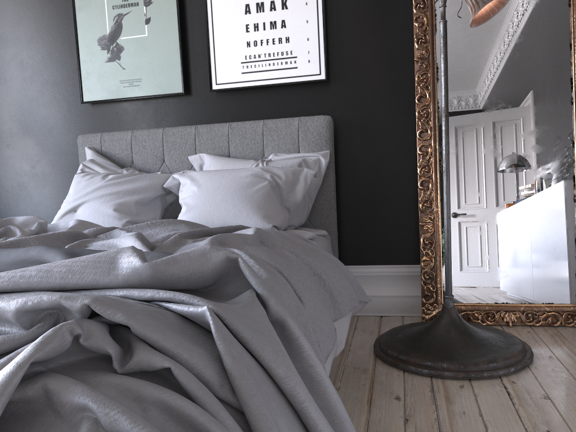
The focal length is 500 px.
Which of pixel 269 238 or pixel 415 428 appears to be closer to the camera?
pixel 415 428

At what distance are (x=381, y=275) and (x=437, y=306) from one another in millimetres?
423

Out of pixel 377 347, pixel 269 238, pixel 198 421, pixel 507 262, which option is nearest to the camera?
pixel 198 421

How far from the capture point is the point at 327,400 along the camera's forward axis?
1.12 metres

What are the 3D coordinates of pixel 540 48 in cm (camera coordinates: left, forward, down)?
(-144, 285, -101)

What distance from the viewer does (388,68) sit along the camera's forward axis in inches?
122

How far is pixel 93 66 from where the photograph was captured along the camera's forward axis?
11.4 ft

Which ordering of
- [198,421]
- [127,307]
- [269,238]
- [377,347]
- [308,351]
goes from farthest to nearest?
[377,347], [269,238], [308,351], [127,307], [198,421]

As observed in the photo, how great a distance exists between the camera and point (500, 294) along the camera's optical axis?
2.91 metres

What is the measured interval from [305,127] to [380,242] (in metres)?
0.88

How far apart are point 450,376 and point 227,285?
4.69 feet

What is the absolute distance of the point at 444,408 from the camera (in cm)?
194

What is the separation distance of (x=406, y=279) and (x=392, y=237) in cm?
28

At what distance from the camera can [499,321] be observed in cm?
291

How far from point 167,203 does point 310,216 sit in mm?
886

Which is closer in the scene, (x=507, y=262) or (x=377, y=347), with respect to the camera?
(x=377, y=347)

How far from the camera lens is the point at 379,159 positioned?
10.4 ft

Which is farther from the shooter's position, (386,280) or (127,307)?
(386,280)

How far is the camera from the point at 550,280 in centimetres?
285

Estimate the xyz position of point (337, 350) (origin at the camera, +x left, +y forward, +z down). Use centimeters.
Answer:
(-19, 193, 48)

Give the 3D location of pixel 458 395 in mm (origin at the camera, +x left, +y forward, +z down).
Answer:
(-699, 2041, 692)

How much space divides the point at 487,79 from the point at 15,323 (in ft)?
9.24

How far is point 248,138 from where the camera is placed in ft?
10.4
